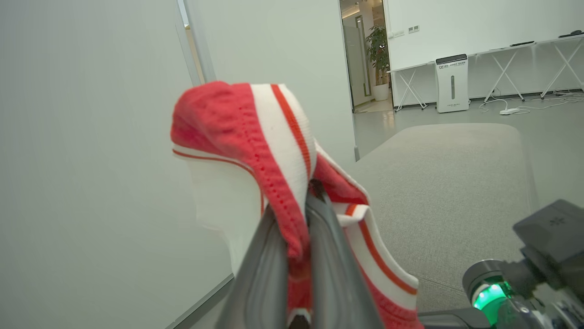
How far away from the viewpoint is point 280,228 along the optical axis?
0.229 ft

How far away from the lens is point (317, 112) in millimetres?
1168

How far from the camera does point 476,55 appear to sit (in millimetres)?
2672

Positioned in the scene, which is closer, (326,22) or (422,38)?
(326,22)

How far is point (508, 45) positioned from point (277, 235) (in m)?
3.693

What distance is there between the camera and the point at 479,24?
253.5 cm

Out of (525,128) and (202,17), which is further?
(525,128)

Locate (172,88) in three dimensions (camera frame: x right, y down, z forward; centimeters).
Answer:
(-35.4, -20.6, 65.6)

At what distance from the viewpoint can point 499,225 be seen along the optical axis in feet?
1.312

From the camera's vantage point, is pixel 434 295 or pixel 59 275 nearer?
pixel 434 295

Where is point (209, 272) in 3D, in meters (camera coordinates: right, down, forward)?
(-0.283, 0.390, 0.756)

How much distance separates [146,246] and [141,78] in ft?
1.517

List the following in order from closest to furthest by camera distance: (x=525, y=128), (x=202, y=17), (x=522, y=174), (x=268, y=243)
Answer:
(x=268, y=243), (x=522, y=174), (x=202, y=17), (x=525, y=128)

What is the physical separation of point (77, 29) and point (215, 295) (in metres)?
0.899

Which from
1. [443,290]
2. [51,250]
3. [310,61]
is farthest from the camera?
[310,61]

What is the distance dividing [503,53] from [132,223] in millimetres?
3784

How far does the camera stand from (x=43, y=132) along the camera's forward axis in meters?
0.452

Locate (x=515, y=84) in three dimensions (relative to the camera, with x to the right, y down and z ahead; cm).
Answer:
(268.9, -88.3, 256.8)

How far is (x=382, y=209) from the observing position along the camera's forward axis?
0.517 meters

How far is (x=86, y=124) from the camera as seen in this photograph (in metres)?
0.509

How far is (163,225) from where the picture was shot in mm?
643

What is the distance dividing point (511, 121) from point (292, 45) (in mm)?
2321

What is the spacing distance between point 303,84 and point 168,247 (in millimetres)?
857
